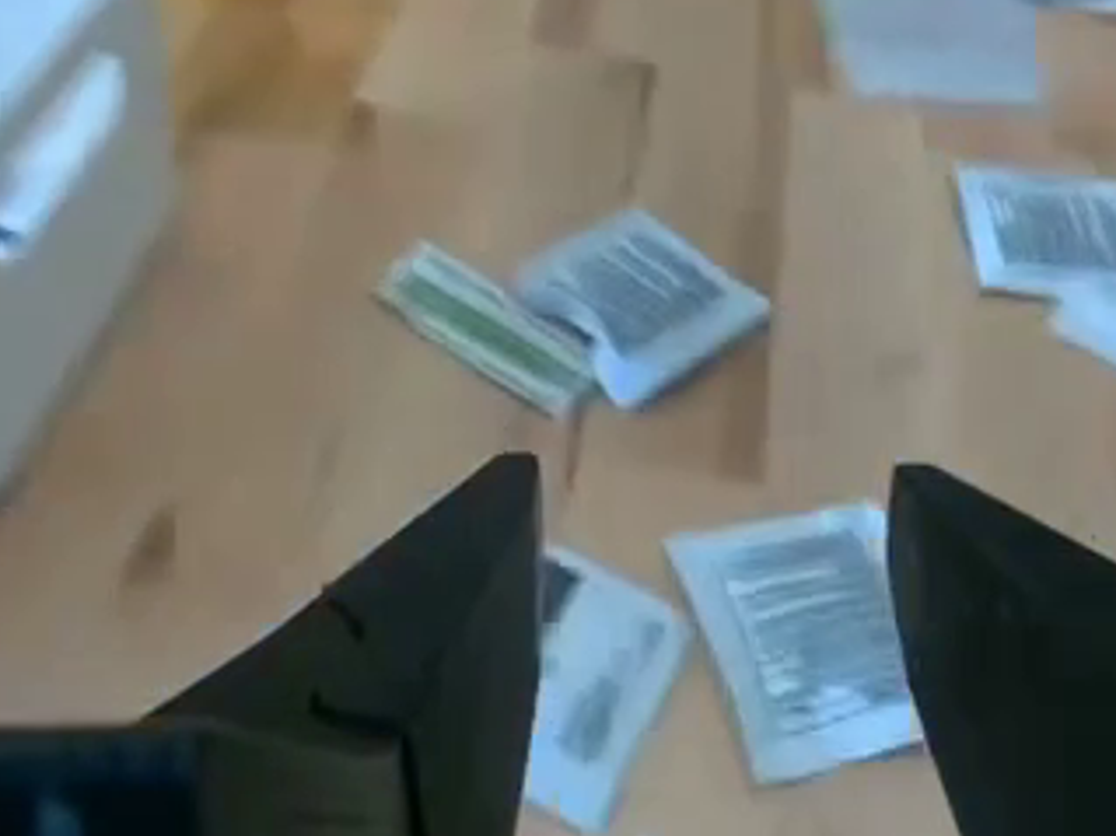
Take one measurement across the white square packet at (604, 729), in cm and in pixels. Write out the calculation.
Physical size ~ 5.1 cm
Opposite edges: (596, 834), (617, 576)
Size in the image = sqrt((617 - 596)**2 + (834 - 576)**2) = 259 px
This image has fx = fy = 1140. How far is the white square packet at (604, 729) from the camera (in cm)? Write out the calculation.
Distance = focal length * physical size / size in the image = 1140 * 5.1 / 259 = 22.4 cm
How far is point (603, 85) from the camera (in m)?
0.358
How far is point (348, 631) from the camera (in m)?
0.071
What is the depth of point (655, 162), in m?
0.336
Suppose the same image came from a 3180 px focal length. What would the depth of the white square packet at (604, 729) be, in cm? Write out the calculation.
Distance = focal length * physical size / size in the image = 3180 * 5.1 / 259 = 62.6 cm
